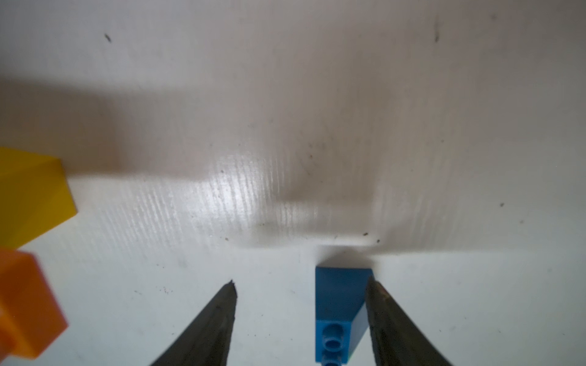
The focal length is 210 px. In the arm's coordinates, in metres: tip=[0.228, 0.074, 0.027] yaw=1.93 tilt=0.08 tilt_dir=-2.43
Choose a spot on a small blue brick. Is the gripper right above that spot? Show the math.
Small blue brick: at (341, 295)
Where the gripper would land: (298, 258)
Error right in the picture: about 0.022 m
Error up in the picture: about -0.006 m
Picture right, in the arm's axes = (cos(yaw), sin(yaw)) = (cos(1.93), sin(1.93)) = (-0.352, 0.936)
Picture up, in the arm's axes = (-sin(yaw), cos(yaw)) = (-0.936, -0.352)
Move = error right * picture right + error up * picture up = 0.022 * (-0.352, 0.936) + (-0.006) * (-0.936, -0.352) = (-0.002, 0.023) m
Goal = tip + move = (0.228, 0.074) + (-0.002, 0.023) = (0.226, 0.097) m
Distance to move = sqrt((-0.002)^2 + 0.023^2) = 0.023 m
Lined up (within 0.02 m)? 0.023 >= 0.02, so no
